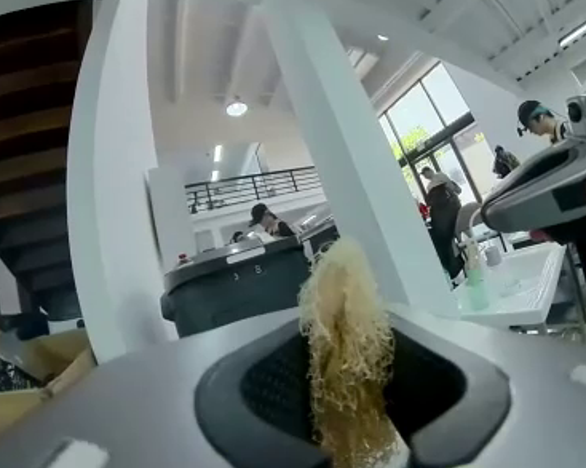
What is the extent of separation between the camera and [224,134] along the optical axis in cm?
464.8

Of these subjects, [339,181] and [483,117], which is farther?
[483,117]

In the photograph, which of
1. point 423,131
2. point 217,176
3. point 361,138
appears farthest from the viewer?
point 217,176

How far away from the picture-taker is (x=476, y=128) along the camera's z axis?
3.90 metres

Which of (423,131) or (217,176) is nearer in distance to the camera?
(423,131)

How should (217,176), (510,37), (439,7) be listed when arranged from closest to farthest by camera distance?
1. (439,7)
2. (510,37)
3. (217,176)

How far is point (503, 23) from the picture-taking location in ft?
4.95

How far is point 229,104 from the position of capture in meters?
4.06

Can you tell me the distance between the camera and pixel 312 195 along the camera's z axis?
594.8 cm

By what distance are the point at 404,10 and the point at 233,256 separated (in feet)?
7.45

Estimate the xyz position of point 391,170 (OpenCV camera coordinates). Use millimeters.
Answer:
(336, -216, 755)

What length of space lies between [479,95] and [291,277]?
17.917 ft

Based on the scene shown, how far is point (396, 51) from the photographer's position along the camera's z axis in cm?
361.1

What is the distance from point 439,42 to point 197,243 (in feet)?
9.52

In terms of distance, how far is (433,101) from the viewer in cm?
436.1

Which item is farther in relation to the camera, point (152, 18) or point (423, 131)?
point (423, 131)

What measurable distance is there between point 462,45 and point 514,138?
104.62 inches

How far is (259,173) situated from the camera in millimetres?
5943

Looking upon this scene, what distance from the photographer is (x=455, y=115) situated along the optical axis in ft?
13.27

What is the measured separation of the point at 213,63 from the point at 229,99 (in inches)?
37.61

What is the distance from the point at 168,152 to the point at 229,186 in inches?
71.72

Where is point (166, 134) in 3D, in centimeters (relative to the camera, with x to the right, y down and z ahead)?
(-242.5, -173.9, 418.6)

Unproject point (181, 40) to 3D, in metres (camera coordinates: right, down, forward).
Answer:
(-1.575, -2.353, 2.461)
